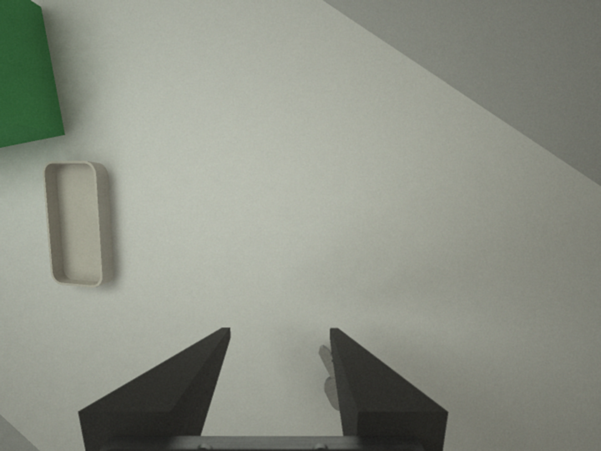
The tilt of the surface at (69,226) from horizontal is 0°.
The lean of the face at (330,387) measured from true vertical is 89°.
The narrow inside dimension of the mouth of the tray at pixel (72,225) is 4.3 centimetres.
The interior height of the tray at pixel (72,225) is 0.8 centimetres.
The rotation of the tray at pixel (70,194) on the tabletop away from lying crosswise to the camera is 89°.
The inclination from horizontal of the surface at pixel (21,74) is 90°.
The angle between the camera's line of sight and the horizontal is 79°.
